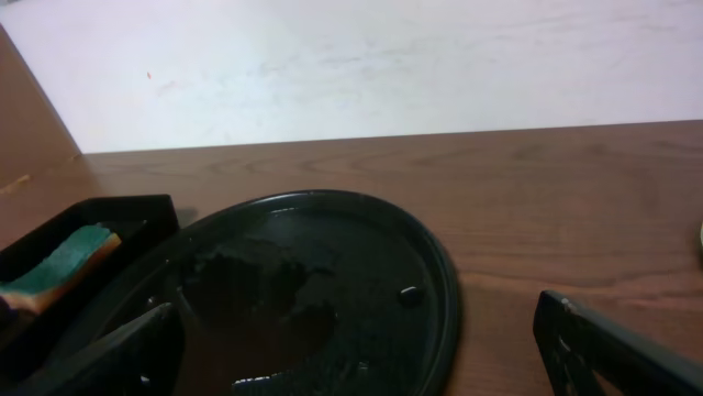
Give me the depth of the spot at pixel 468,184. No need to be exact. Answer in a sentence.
The depth of the spot at pixel 468,184 is 18 inches.
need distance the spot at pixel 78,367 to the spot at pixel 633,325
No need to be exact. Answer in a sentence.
The spot at pixel 633,325 lies at a distance from the spot at pixel 78,367 of about 13 inches.
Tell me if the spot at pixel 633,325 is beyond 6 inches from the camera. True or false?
true
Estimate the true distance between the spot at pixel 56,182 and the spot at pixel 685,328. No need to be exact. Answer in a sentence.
From the spot at pixel 56,182 to the spot at pixel 685,328 it is 41 inches.
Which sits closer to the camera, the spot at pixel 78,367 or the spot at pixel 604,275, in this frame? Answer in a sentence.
Comparing how far the spot at pixel 78,367 and the spot at pixel 604,275 are from the camera, the nearer is the spot at pixel 78,367.
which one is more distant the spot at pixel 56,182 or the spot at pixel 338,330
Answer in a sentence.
Of the spot at pixel 56,182 and the spot at pixel 338,330, the one sitting further away is the spot at pixel 56,182.
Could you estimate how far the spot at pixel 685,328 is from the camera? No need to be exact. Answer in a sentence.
The distance from the camera to the spot at pixel 685,328 is 10 inches.
